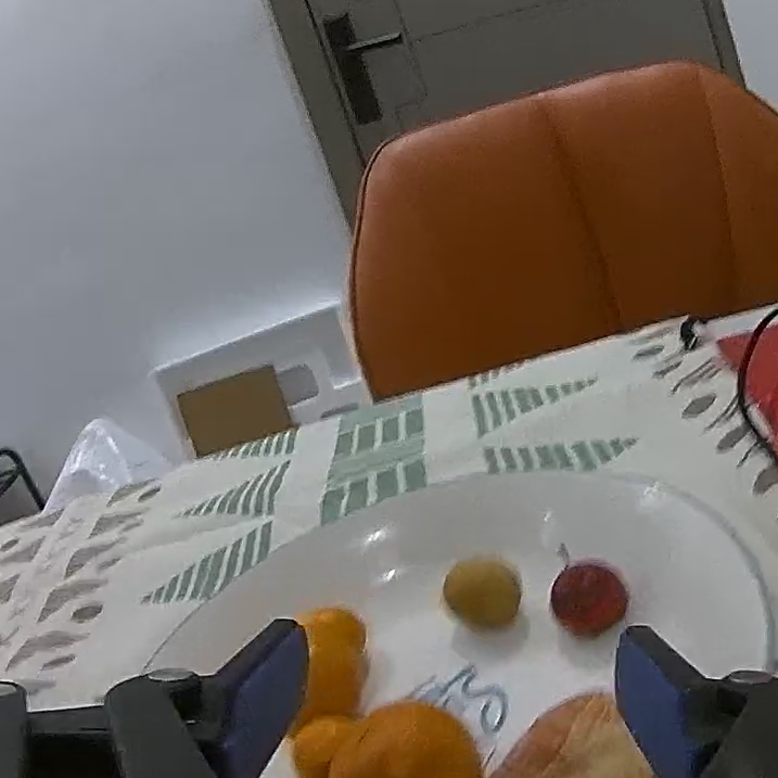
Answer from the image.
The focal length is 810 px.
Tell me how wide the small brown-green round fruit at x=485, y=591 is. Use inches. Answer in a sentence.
The real-world width of the small brown-green round fruit at x=485, y=591 is close to 1.1 in.
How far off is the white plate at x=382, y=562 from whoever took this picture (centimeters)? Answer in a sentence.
The distance from the camera to the white plate at x=382, y=562 is 30.8 cm.
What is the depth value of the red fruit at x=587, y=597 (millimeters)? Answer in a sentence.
The camera sees the red fruit at x=587, y=597 at a depth of 253 mm.
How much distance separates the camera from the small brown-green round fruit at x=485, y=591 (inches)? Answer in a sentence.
From the lens, the small brown-green round fruit at x=485, y=591 is about 10.9 in away.
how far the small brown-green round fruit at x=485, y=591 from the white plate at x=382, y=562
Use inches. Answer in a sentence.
The vector from the small brown-green round fruit at x=485, y=591 to the white plate at x=382, y=562 has a length of 2.0 in.
